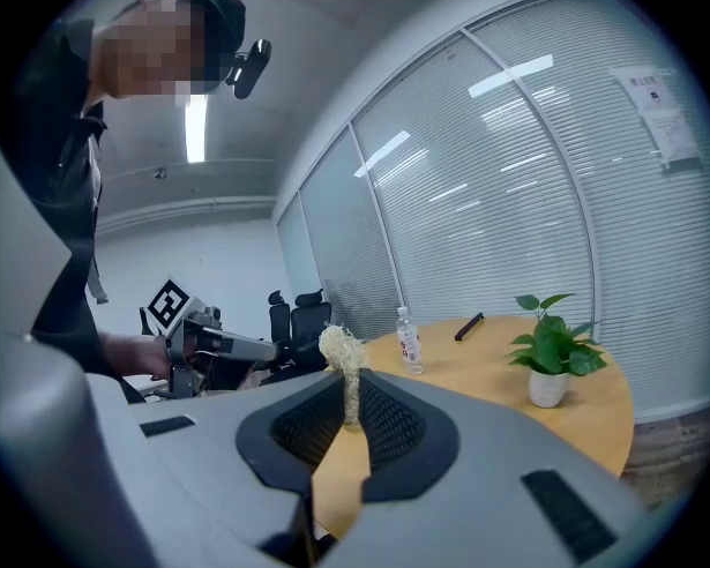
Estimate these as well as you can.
Between the spot at x=258, y=166 and the spot at x=427, y=199, the nearer to the camera turns out to be the spot at x=427, y=199.
In the real scene, the spot at x=207, y=234 and the spot at x=230, y=326 are separated by 1.6 m, point to point.
The spot at x=305, y=207 sits 2.1 m from the camera.
Measured point to point, the spot at x=508, y=297 and the spot at x=427, y=199 are 0.7 m apart.
